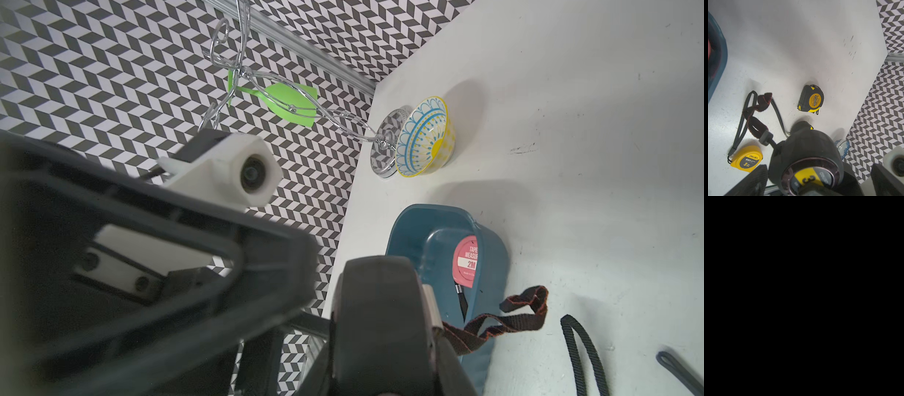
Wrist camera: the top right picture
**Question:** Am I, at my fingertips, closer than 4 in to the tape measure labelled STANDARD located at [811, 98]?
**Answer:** nope

